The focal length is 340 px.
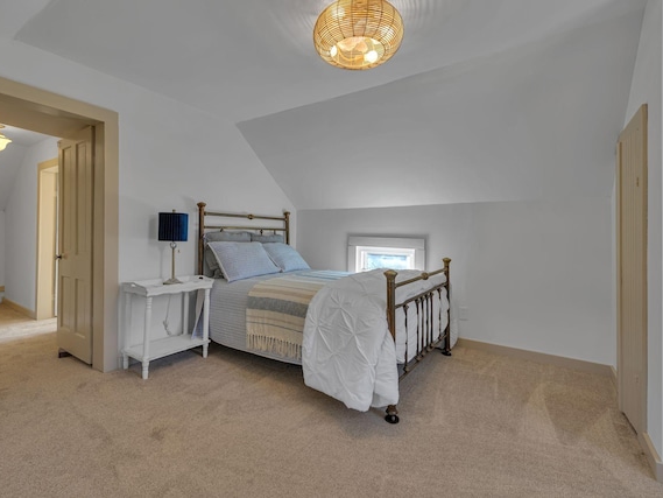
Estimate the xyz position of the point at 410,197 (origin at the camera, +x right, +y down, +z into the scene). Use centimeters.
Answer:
(85, -55, 372)

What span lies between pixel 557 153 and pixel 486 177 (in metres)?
0.57

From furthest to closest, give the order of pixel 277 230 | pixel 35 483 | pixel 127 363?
pixel 277 230 > pixel 127 363 > pixel 35 483

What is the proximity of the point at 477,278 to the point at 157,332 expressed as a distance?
120 inches

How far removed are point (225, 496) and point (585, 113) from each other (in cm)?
321

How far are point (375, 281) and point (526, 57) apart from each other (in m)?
1.77

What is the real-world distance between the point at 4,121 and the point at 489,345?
15.0 ft

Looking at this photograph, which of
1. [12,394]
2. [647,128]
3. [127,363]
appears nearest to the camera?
[647,128]

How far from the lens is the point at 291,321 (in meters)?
2.49

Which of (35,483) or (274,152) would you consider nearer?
(35,483)

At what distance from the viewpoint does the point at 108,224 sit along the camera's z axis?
265 cm

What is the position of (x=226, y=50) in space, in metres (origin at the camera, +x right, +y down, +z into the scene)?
(-0.70, -1.31, 2.25)

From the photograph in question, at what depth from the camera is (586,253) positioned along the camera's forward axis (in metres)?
2.96

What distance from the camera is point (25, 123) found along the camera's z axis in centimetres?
266

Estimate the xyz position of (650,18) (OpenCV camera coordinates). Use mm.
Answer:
(1619, -1173, 1794)

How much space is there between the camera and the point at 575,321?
9.85 ft

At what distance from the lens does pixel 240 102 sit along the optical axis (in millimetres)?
3116

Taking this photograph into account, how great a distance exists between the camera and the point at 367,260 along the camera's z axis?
4148 millimetres

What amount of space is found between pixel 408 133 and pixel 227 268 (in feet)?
6.72

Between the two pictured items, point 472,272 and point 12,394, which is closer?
point 12,394

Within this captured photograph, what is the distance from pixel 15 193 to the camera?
186 inches

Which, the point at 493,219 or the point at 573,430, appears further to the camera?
the point at 493,219

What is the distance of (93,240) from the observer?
273cm
